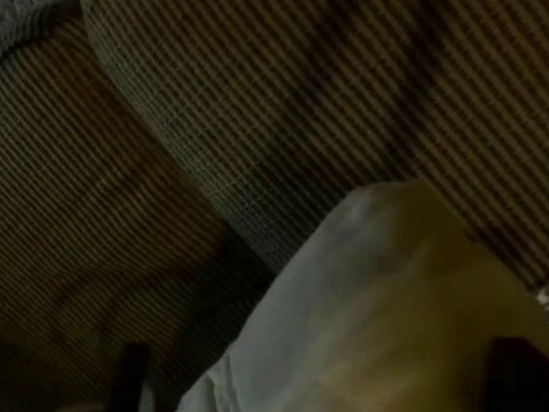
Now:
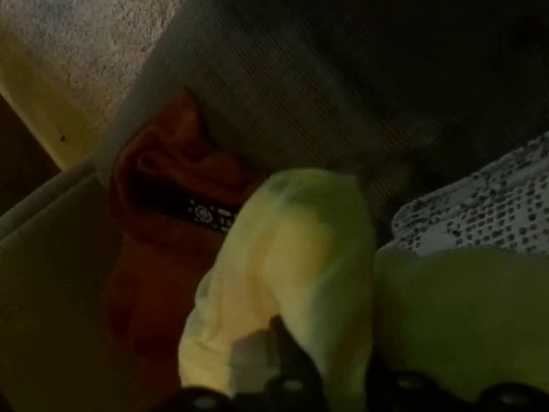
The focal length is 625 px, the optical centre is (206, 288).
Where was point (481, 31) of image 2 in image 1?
[97, 404]
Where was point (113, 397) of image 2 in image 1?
out of view
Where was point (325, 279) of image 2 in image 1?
moved
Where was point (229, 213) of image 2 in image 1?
out of view
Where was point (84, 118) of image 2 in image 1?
out of view
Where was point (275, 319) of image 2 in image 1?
moved
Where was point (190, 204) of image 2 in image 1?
out of view
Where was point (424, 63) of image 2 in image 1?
out of view
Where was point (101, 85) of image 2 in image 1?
out of view
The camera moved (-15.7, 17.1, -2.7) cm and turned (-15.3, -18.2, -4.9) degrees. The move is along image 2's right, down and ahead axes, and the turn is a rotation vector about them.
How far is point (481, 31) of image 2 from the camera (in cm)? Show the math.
Match in image 1: (97, 404)
Lens distortion: small
Corrected for the turn = (97, 404) rotated by (15.3, 18.2, 4.9) degrees = (296, 233)
Disparity in y = 233 - 31 = 202 px
Pixels from centre = 233 - 288 = -55 px
Depth = (focal length * move down - pixels from centre * move ahead) / disparity = (625 * 17.1 - (-55) * (-2.7)) / 202 = (10687.5 - 148.5) / 202 = 10539 / 202 = 52.2 cm
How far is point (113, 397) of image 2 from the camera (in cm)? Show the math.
Match in image 1: out of view, so can't triangulate
Depth by eye: about 105.0 cm
